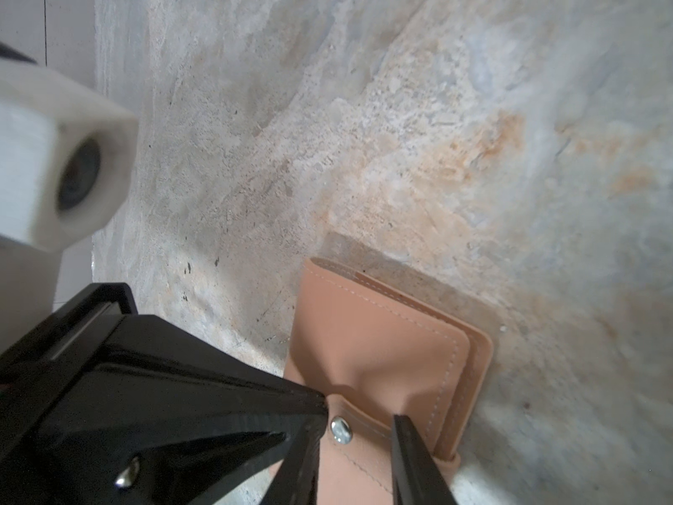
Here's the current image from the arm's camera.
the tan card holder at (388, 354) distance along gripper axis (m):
0.021
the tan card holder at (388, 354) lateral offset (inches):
0.5 right
